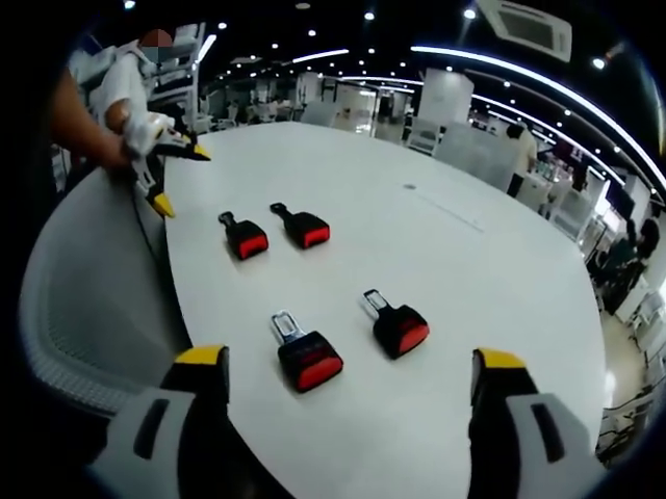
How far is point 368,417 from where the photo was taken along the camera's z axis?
16.0cm

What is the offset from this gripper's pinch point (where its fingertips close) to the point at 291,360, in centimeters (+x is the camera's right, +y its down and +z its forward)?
(-4.7, 3.2, 5.2)

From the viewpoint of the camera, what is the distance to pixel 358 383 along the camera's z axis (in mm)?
187

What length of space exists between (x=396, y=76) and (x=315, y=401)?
746.1 cm

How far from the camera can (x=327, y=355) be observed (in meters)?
0.184

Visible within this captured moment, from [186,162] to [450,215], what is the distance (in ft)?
3.138

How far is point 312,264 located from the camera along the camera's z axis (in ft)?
1.011

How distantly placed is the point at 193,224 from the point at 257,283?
0.728 ft

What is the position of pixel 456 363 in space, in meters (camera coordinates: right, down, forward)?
(0.134, 0.125, 0.206)

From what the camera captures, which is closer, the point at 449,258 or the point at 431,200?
the point at 449,258

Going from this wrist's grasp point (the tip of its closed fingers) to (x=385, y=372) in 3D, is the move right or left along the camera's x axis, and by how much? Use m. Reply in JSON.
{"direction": "right", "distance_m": 0.042}

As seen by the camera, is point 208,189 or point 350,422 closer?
point 350,422

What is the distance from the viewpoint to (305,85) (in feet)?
16.266

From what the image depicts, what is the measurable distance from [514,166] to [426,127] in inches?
93.22

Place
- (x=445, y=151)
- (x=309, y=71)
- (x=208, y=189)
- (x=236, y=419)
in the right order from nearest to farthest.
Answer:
(x=236, y=419) → (x=208, y=189) → (x=445, y=151) → (x=309, y=71)

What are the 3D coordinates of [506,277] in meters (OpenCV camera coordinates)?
(0.323, 0.042, 0.336)

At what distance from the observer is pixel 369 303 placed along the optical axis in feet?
0.848

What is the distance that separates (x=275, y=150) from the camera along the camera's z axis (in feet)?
2.644

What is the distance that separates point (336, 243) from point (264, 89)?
6.763 metres

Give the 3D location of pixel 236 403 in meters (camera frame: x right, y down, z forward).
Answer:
(-0.095, 0.137, 0.152)

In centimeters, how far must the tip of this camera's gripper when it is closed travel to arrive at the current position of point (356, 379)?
8.9

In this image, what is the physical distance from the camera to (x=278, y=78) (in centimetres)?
475.5

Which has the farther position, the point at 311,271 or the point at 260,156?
the point at 260,156

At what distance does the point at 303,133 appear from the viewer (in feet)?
3.859

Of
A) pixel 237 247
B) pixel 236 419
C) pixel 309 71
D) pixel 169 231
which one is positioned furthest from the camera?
pixel 309 71

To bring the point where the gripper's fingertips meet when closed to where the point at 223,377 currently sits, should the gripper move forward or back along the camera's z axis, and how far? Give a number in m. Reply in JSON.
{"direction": "back", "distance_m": 0.058}

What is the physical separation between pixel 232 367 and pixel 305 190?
1.359 ft
